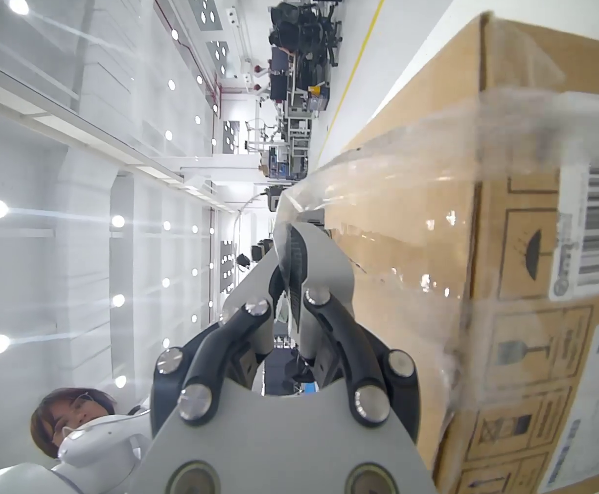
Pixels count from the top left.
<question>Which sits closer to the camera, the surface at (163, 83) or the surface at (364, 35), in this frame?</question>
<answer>The surface at (364, 35)</answer>
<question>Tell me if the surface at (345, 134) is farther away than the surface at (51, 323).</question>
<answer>No</answer>
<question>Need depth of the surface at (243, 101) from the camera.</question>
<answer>Around 602 centimetres</answer>
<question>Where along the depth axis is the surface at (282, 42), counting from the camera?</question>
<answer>Around 321 centimetres</answer>
